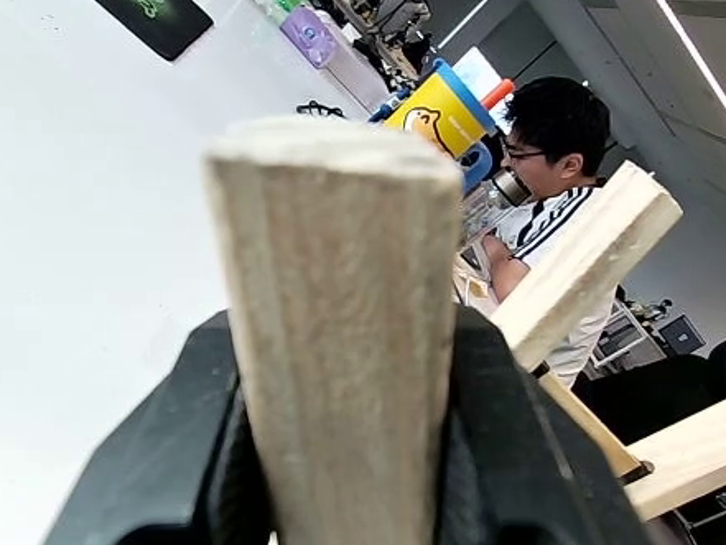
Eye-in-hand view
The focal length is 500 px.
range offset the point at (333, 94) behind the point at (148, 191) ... 29.1 in
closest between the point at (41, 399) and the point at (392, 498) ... the point at (392, 498)
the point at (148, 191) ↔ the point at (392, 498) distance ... 13.1 in
